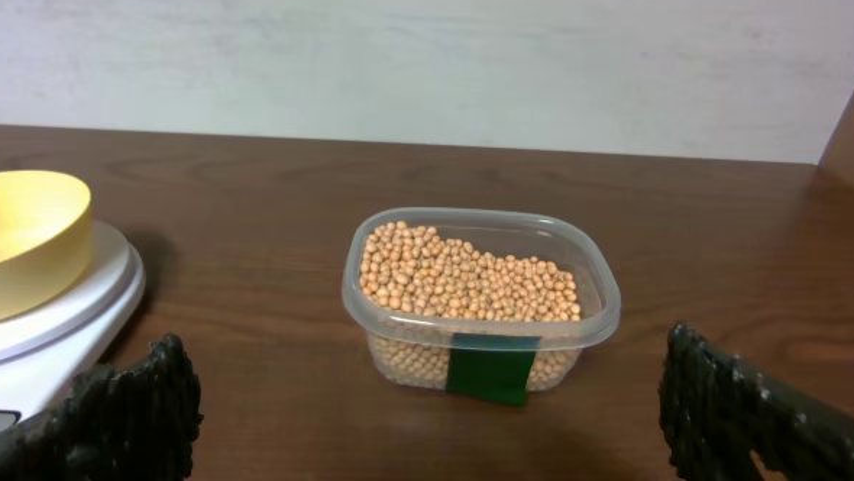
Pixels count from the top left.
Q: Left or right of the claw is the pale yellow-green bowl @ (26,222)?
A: left
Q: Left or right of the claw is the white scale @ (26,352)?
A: left
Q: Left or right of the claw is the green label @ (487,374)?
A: right
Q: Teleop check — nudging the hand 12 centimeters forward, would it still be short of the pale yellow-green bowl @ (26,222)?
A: yes
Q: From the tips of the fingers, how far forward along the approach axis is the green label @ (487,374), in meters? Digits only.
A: 0.138
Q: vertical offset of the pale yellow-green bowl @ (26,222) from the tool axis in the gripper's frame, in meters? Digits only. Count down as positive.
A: 0.066
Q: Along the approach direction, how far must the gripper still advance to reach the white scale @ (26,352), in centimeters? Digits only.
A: 13.7
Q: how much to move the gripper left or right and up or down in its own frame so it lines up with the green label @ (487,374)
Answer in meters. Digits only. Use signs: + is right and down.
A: (0.038, 0.124)
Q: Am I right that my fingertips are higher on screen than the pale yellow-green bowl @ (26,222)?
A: no
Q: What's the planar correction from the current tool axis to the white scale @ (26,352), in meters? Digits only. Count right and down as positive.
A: (-0.226, 0.110)
